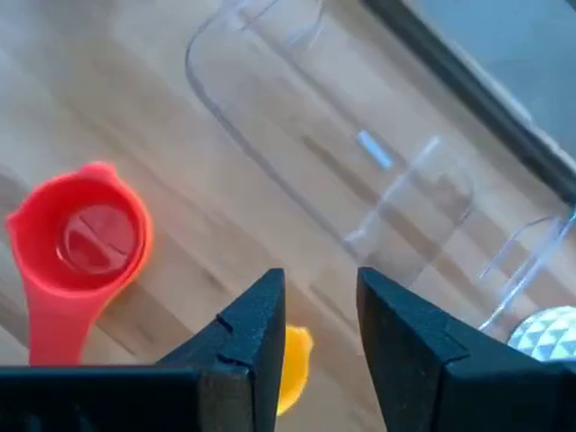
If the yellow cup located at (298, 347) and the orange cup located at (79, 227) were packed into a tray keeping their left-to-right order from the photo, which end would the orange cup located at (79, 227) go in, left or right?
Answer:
left
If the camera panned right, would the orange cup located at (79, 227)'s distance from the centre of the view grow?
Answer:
yes
